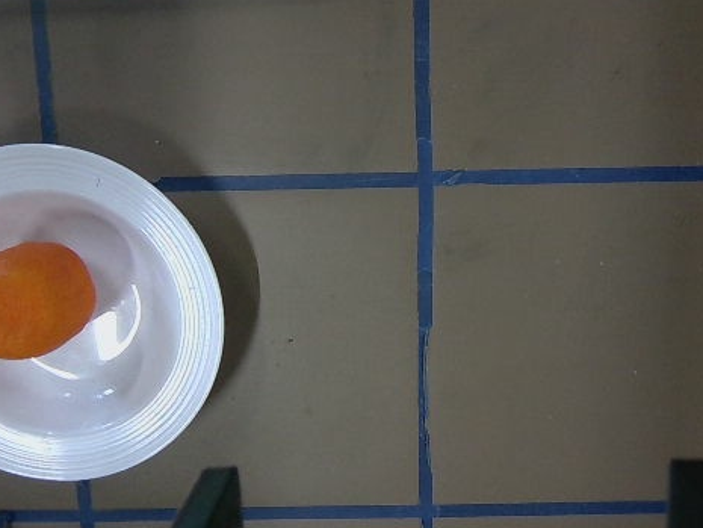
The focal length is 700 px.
Tell me if the fingertips are on the left or right side of the orange at pixel (x=26, y=300) as seen in the image.
(A) right
(B) left
A
Going from the orange at pixel (x=26, y=300) to the round plate at pixel (x=83, y=410), what are the camera-frame left/right, up/down and forward/back distances?
(A) right by 0.003 meters, up by 0.083 meters, forward by 0.069 meters
(B) right by 0.003 meters, down by 0.083 meters, forward by 0.069 meters
B
